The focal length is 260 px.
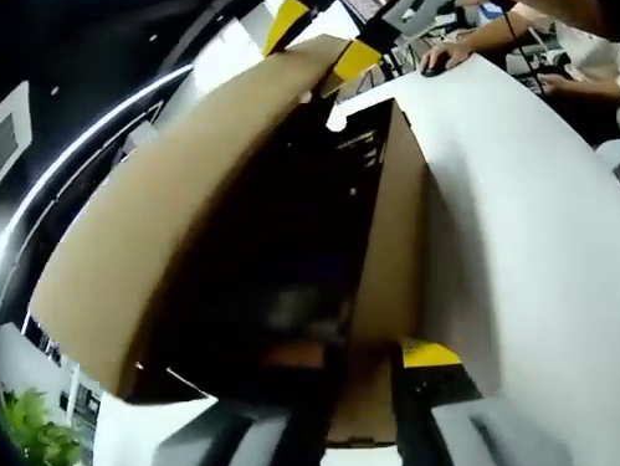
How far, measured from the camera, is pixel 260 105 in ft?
0.357

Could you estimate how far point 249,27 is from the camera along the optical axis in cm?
401.6

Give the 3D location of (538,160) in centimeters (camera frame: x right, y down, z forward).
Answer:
(22.2, -7.2, 17.7)

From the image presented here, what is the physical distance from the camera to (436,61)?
0.473 metres

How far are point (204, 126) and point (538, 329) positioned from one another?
0.691ft

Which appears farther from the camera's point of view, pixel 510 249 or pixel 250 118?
pixel 510 249

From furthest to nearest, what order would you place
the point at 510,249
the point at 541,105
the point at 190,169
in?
the point at 541,105 → the point at 510,249 → the point at 190,169

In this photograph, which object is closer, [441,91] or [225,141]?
[225,141]

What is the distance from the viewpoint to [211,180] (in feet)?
0.269

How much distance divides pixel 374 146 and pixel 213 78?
609.1 centimetres

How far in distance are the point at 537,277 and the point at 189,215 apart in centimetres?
20.2

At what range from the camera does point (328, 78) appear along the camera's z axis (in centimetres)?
15.1

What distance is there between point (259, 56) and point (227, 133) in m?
5.699

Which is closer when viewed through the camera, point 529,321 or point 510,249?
point 529,321

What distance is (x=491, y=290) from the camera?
0.149m

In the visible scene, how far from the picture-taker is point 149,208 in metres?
0.070

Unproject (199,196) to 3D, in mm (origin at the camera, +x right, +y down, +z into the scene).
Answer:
(-36, -11, 78)

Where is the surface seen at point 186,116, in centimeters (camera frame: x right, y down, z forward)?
(-5.4, -4.7, 9.3)

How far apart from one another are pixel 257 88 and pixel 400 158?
0.134m

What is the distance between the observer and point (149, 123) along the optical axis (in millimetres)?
5273

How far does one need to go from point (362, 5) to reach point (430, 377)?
1.001 meters

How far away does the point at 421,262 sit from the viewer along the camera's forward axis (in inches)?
7.55

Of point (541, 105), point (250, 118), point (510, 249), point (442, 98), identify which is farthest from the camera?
point (442, 98)
